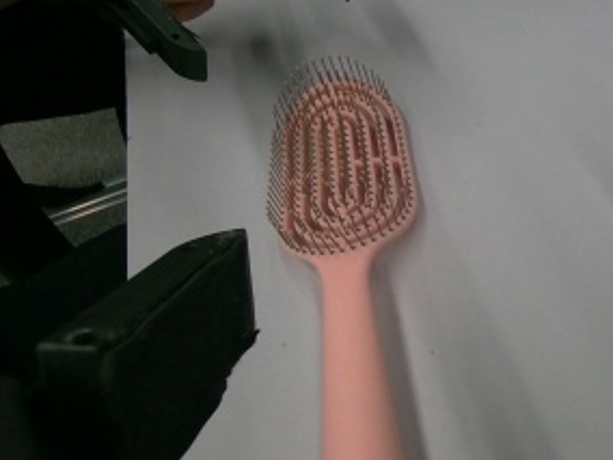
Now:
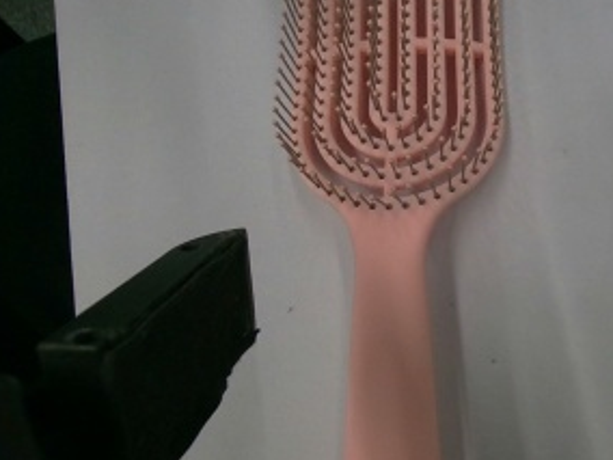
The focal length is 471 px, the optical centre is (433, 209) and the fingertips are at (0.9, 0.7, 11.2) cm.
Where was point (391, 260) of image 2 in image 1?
[347, 284]
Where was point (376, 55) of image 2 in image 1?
[330, 173]
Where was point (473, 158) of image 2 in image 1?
[397, 217]
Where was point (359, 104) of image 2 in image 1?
[321, 202]
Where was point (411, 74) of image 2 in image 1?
[352, 179]
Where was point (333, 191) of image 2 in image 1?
[307, 250]
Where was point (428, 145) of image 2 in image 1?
[366, 215]
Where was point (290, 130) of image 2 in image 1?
[279, 219]
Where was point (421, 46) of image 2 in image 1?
[358, 164]
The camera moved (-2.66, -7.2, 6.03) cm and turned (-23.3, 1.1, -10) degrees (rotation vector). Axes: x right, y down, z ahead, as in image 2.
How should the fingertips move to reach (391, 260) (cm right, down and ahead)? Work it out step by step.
Same point in image 1: (347, 284)
Lens distortion: small
Without the rotation = (347, 284) rotated by (23.3, -1.1, 10) degrees = (340, 73)
Disparity in y = 73 - 260 = -187 px
Pixels from centre = 73 - 209 = -136 px
Depth = (focal length × move down - pixels from centre × move ahead) / disparity = (471 × (-7.2) - (-136) × 6.03) / (-187) = (-3391.2 - (-820.08)) / (-187) = -2571.12 / (-187) = 13.7 cm
Right of the camera = (x - centre x) × depth / focal length = (391 - 433) × 13.7 / 471 = -1.2 cm
Down from the camera = (y - centre y) × depth / focal length = (260 - 209) × 13.7 / 471 = 1.5 cm
Offset = (right, down, depth) - fingertips = (-1.2, 1.5, 13.7) - (0.9, 0.7, 11.2) = (-2.1, 0.8, 2.5) cm
If I closed now, would that point be between the fingertips? no
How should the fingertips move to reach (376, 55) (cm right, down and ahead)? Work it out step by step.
Same point in image 1: (330, 173)
Lens distortion: small
Without the rotation = (330, 173) rotated by (23.3, -1.1, 10) degrees = (333, -60)
Disparity in y = -60 - 55 = -115 px
Pixels from centre = -60 - 209 = -269 px
Depth = (focal length × move down - pixels from centre × move ahead) / disparity = (471 × (-7.2) - (-269) × 6.03) / (-115) = (-3391.2 - (-1622.07)) / (-115) = -1769.13 / (-115) = 15.4 cm
Right of the camera = (x - centre x) × depth / focal length = (376 - 433) × 15.4 / 471 = -1.9 cm
Down from the camera = (y - centre y) × depth / focal length = (55 - 209) × 15.4 / 471 = -5.0 cm
Offset = (right, down, depth) - fingertips = (-1.9, -5.0, 15.4) - (0.9, 0.7, 11.2) = (-2.8, -5.7, 4.2) cm
If I closed now, would that point be between the fingertips? no
